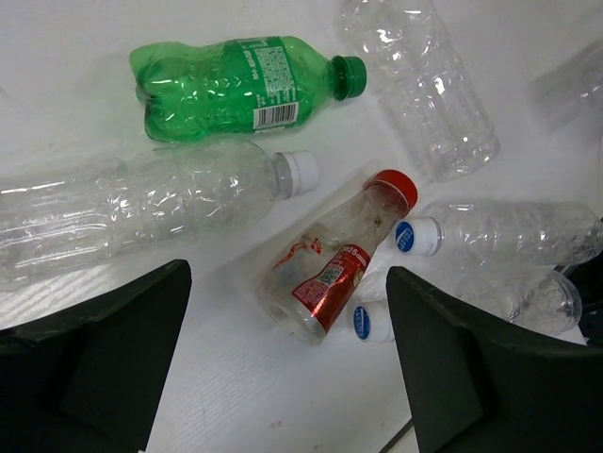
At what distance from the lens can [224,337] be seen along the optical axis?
0.269 meters

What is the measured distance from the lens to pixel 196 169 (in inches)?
10.51

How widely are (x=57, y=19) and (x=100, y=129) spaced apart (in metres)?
0.075

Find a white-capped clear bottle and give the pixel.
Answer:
[141, 203]

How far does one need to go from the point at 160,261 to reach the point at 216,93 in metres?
0.118

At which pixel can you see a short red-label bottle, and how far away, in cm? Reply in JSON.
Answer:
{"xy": [334, 264], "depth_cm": 24.3}

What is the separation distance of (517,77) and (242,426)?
432 millimetres

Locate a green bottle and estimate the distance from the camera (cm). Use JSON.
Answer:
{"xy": [236, 85], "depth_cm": 22.3}

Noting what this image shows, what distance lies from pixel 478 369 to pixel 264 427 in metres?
0.246

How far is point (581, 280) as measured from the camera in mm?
402

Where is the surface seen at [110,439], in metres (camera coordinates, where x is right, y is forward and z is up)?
(-0.047, 0.091, -0.052)

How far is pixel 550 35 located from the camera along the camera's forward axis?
0.418 metres

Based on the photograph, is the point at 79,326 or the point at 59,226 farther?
the point at 59,226

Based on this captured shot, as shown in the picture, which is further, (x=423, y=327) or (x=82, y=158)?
(x=82, y=158)

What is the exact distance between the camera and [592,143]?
437 mm

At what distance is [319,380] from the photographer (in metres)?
0.295

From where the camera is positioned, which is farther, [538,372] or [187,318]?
[187,318]

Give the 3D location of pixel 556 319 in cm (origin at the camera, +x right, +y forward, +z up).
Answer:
(25.3, 36.4, -8.9)

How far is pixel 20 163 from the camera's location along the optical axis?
0.746 feet

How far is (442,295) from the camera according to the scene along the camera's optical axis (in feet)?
0.349
